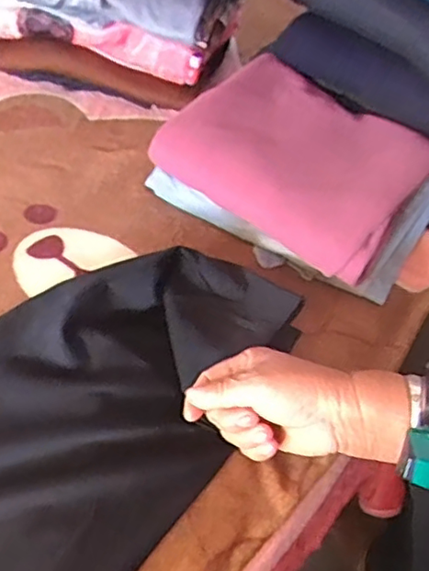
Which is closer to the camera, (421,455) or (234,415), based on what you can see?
(421,455)

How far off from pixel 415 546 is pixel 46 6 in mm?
698

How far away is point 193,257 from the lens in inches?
21.21

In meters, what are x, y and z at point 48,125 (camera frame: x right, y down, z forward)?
(-0.195, -0.187, 0.730)

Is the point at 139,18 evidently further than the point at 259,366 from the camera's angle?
Yes

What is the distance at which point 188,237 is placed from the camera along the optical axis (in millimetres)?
613

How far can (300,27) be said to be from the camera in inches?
25.13

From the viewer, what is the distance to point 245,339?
1.678 ft

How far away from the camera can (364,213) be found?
54.4 cm

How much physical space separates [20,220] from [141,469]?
0.31 m

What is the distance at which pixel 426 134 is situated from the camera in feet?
1.98

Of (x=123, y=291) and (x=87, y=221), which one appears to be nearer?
(x=123, y=291)

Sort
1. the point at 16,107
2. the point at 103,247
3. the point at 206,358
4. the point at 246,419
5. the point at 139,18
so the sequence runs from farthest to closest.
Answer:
1. the point at 16,107
2. the point at 139,18
3. the point at 103,247
4. the point at 206,358
5. the point at 246,419

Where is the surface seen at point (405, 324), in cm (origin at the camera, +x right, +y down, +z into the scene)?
(16.8, 3.5, 55.5)

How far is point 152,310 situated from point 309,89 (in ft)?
0.94

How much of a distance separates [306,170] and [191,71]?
21.3 centimetres

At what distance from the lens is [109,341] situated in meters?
0.50

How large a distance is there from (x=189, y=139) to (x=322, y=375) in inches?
10.24

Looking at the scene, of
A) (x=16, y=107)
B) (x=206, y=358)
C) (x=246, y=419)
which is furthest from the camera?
(x=16, y=107)

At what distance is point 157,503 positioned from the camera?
1.409ft

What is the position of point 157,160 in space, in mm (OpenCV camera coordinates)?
(-56, -121, 608)

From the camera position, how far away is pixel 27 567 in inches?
15.13

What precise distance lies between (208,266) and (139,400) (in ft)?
0.46
